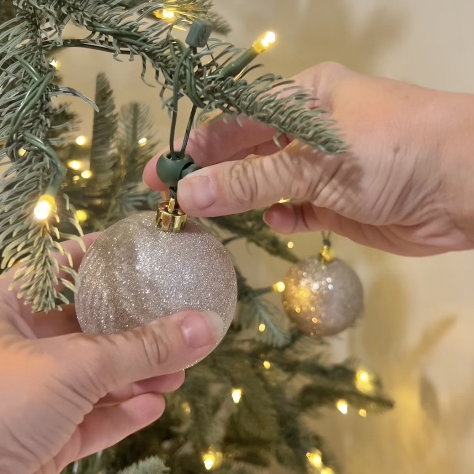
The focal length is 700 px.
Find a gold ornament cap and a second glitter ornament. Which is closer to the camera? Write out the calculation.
Gold ornament cap: pixel (170, 216), depth ≈ 29.2 cm
Second glitter ornament: pixel (322, 295), depth ≈ 44.2 cm
Compare the depths: 29.2 < 44.2
Closer to the camera: gold ornament cap
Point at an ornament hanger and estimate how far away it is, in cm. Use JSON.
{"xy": [191, 69], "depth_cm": 26.0}
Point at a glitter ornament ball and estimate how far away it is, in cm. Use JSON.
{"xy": [153, 276], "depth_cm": 28.6}
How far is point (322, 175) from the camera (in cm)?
30.6
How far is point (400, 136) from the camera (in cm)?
31.2
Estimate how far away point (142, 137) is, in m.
0.42
